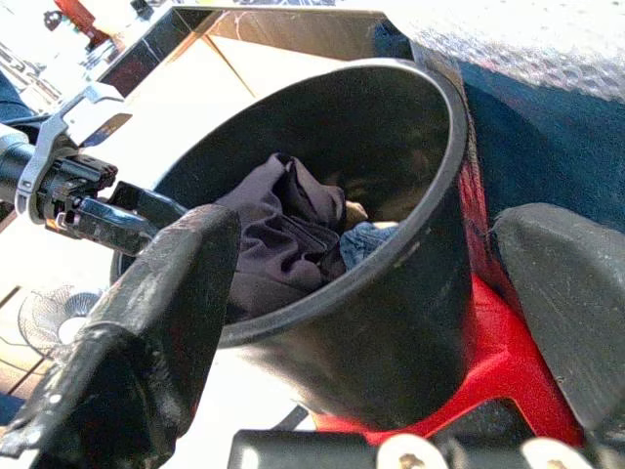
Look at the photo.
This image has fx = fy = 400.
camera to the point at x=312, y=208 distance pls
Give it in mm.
435 mm.
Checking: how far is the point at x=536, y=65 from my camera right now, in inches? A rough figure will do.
8 in.
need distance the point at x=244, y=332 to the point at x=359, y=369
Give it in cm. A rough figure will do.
10 cm.
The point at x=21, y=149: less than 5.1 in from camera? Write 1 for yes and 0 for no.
0
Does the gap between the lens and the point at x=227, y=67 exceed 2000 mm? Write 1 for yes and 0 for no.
0
